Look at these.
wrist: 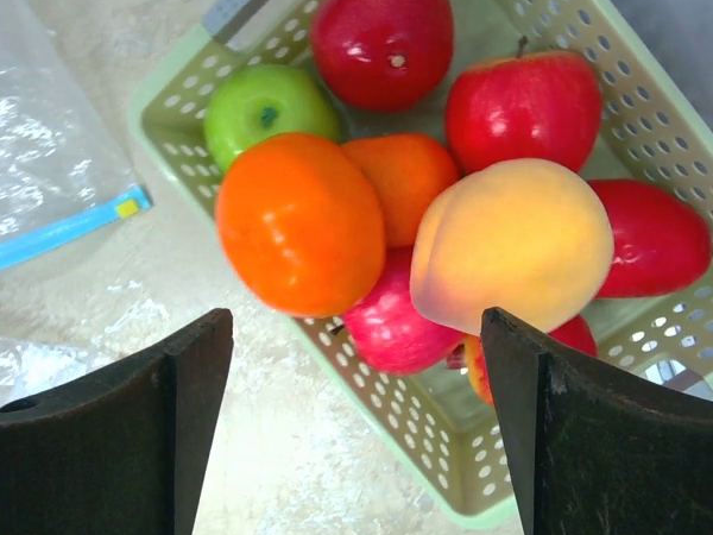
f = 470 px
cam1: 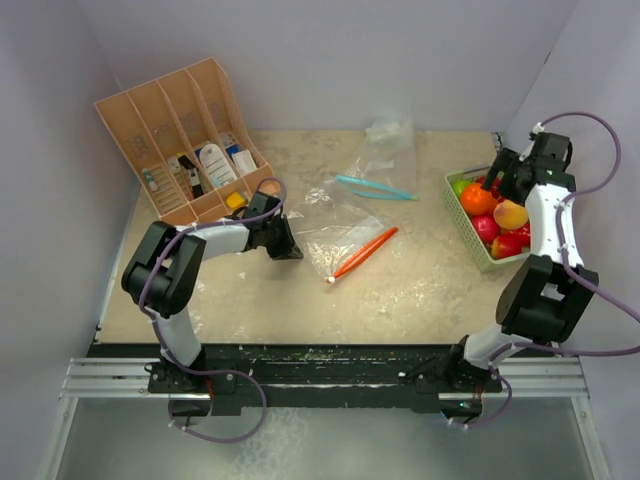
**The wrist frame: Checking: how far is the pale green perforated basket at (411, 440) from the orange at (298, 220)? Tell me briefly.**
Around 15.0 cm.

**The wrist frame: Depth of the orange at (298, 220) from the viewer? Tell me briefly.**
Looks like 18.4 cm.

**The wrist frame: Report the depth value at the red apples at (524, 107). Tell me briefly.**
Close to 21.6 cm.

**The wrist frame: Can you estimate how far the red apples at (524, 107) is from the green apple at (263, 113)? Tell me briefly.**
It's about 12.9 cm.

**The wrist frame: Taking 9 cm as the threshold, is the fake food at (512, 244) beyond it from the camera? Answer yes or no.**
yes

